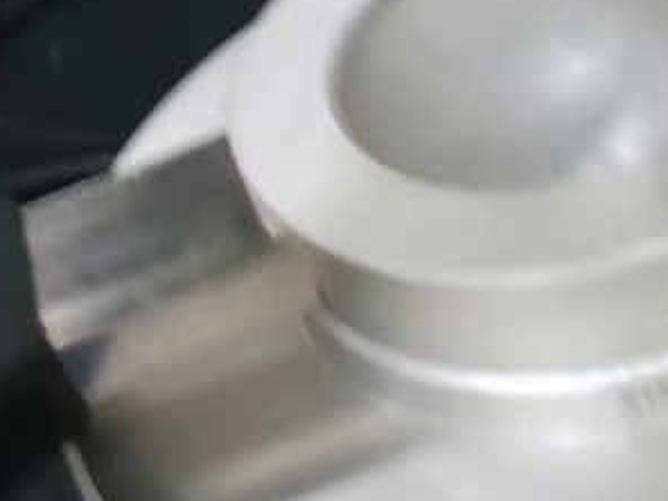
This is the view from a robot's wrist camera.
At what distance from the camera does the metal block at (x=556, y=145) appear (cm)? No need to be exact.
17 cm
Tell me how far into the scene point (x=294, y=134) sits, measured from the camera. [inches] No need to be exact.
6 in
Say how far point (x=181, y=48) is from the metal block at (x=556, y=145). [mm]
246 mm
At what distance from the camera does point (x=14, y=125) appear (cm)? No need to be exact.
39 cm
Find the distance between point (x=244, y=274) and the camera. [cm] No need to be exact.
16 cm
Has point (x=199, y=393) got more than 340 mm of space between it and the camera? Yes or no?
no
